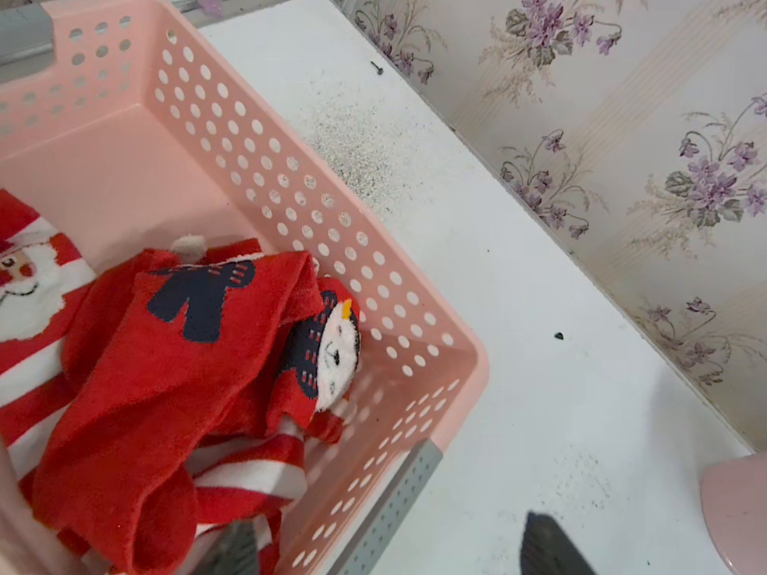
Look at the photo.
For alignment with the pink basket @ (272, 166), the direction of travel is left.
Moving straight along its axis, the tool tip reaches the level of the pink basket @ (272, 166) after twenty-five centimetres.
